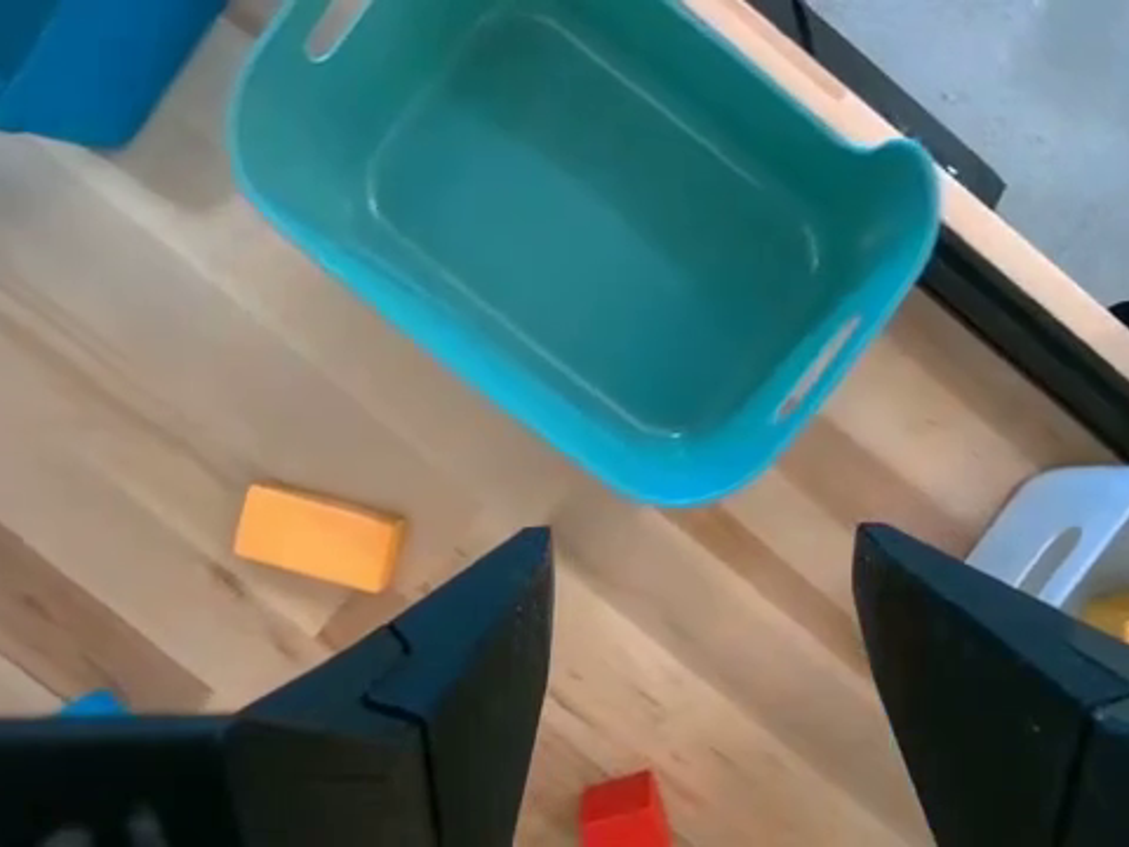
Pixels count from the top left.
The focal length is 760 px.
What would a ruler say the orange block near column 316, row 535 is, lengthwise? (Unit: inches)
2.6 in.

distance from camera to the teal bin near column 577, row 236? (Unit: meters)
0.315 m.

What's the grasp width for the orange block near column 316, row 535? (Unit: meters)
0.033 m.

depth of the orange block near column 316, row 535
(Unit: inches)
12.1 in.

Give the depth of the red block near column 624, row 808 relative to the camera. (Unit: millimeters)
303 mm.

